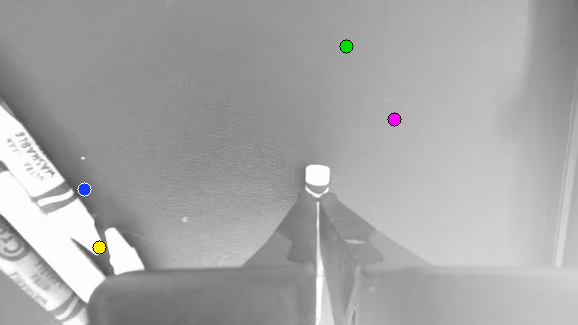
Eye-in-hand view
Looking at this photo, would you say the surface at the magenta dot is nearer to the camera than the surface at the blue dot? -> No.
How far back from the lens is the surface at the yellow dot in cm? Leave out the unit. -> 10.2
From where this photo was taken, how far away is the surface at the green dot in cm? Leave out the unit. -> 10.3
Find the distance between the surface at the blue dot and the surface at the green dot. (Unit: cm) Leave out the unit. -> 10.1
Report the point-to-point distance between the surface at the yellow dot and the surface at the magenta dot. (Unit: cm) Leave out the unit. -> 11.8
